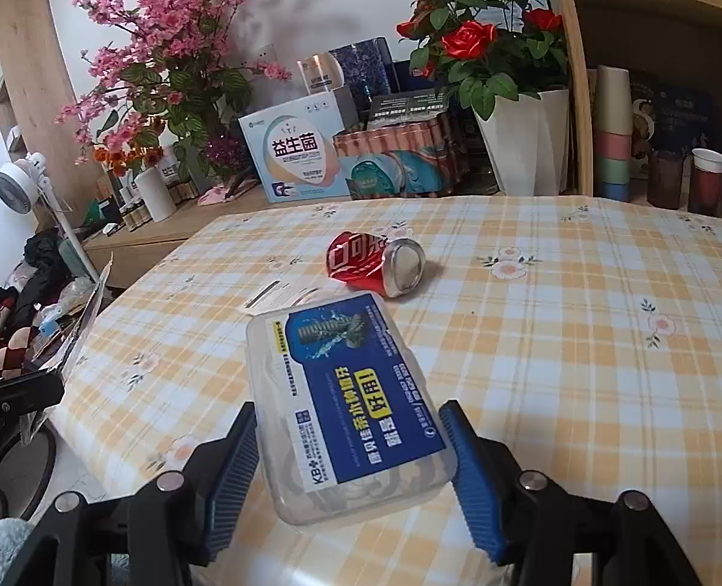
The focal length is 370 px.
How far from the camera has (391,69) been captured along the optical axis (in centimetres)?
73.1

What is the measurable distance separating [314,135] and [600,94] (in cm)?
56.4

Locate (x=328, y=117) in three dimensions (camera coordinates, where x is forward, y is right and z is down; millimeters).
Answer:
(701, -64, -363)

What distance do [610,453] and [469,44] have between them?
0.477m

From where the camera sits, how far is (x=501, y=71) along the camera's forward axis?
44.1 cm

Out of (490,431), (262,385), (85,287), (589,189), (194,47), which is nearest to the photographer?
(262,385)

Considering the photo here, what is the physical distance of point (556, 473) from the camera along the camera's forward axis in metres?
0.194

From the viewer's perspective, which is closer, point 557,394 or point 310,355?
point 310,355

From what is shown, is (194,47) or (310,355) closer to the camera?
(310,355)

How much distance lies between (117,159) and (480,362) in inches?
53.35

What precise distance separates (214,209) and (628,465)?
1149mm

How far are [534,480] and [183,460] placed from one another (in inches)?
11.60

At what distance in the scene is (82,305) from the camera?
0.993 m

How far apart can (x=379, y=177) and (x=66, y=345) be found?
0.585 metres

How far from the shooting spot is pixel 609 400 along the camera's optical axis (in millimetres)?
223

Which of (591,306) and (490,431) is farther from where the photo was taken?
(591,306)

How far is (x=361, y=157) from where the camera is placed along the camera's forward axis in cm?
65.3

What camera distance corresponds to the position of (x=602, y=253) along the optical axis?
0.370 metres

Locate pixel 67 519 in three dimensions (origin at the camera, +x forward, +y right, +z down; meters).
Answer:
(0.049, -0.063, 0.047)

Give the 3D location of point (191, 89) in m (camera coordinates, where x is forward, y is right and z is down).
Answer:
(0.905, -0.498, -0.617)

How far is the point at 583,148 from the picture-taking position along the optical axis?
0.450m

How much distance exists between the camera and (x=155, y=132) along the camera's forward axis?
3.207 feet

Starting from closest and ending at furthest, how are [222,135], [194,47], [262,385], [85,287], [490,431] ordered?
[262,385] → [490,431] → [194,47] → [222,135] → [85,287]
